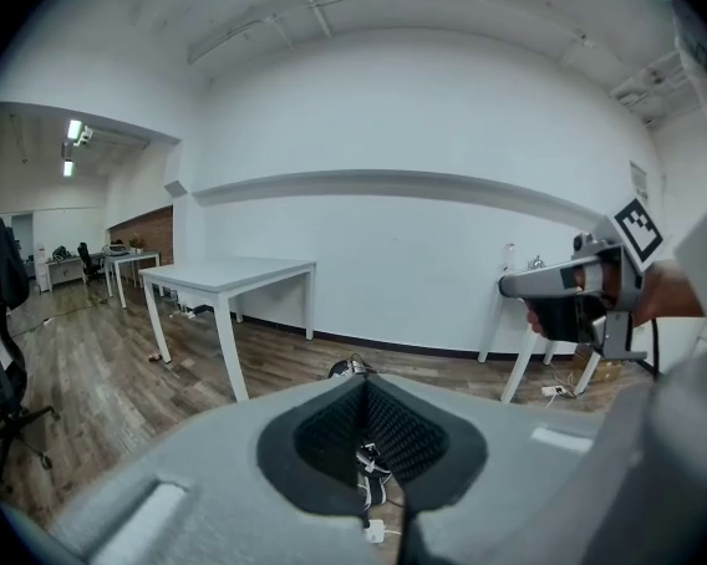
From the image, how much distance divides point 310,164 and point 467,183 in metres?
1.229

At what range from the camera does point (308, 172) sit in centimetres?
138.0

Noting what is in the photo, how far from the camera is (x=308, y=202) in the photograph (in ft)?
5.172

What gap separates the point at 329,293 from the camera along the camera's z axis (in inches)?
66.65

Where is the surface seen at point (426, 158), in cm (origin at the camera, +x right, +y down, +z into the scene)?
(50.7, -88.8, 114.4)

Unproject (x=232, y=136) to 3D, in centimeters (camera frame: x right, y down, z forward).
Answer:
(-127.0, -150.9, 148.2)

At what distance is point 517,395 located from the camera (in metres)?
0.964

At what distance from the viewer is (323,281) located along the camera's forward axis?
168.7 cm

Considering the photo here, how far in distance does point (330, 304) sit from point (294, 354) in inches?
21.44

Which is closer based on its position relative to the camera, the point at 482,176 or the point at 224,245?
the point at 482,176

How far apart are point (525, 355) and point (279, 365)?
1727mm

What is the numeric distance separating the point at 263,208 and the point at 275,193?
197mm

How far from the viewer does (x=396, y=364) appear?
1.446 metres

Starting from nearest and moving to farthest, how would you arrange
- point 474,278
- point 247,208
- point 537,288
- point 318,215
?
point 537,288
point 474,278
point 318,215
point 247,208

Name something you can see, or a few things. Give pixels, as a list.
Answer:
- strip (372,533)

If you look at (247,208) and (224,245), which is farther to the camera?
(224,245)

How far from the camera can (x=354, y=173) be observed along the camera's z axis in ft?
4.425

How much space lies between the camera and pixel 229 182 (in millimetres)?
1582
